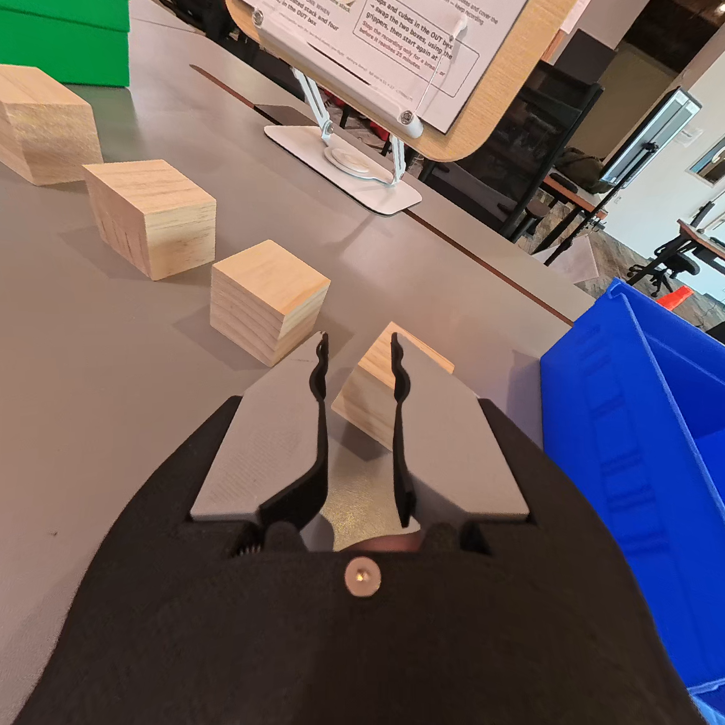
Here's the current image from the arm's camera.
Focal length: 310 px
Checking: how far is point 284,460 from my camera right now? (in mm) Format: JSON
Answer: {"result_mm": 73}
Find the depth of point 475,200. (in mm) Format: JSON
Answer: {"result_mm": 1368}
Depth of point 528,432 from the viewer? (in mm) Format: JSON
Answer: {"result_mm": 265}
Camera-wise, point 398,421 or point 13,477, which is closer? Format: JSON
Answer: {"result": "point 398,421"}
